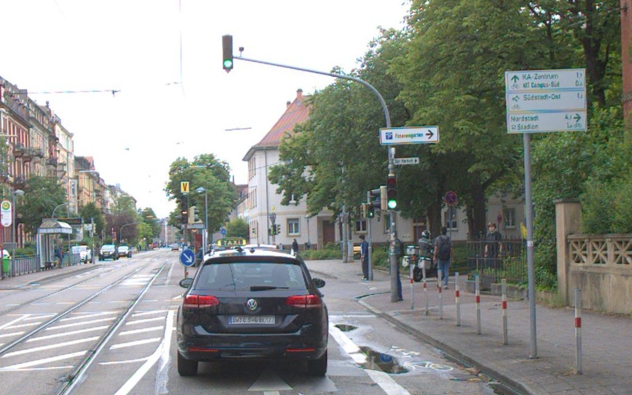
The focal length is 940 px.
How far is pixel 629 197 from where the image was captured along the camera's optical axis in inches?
641

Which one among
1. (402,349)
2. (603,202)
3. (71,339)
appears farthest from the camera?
(603,202)

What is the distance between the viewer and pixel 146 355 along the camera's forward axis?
13193 mm

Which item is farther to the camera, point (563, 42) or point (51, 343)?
point (563, 42)

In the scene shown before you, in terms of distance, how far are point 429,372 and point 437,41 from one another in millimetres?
21988

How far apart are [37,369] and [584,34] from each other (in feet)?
81.7

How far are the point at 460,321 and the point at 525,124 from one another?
210 inches

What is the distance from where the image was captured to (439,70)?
34.6 metres

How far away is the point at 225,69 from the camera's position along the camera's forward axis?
23729 mm

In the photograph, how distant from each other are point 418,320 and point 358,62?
2520cm

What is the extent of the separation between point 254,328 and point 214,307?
0.49m

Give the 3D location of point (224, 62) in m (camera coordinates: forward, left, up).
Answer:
(23.52, 2.28, 3.21)

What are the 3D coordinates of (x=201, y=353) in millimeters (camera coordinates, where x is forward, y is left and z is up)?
(9911, 1217, -1579)

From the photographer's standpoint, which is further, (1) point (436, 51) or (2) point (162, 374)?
(1) point (436, 51)

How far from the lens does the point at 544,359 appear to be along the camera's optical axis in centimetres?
1188

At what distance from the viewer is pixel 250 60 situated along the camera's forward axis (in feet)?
78.3

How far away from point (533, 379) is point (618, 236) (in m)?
7.07

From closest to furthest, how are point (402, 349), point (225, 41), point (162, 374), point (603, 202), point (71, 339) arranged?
point (162, 374) → point (402, 349) → point (71, 339) → point (603, 202) → point (225, 41)

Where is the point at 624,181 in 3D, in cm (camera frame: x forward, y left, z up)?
(1726, -550, 26)

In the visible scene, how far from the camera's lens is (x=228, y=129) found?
58.4 metres

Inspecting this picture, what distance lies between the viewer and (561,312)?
1767cm

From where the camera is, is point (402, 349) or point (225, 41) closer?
point (402, 349)

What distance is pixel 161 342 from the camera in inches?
586
